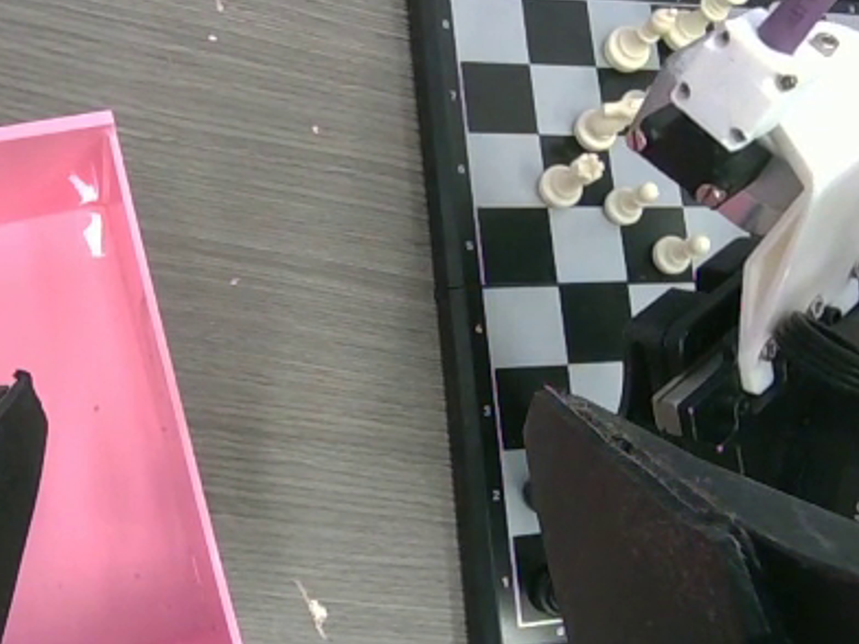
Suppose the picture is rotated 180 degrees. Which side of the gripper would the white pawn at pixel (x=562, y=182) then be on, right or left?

left

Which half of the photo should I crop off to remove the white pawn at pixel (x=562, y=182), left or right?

right

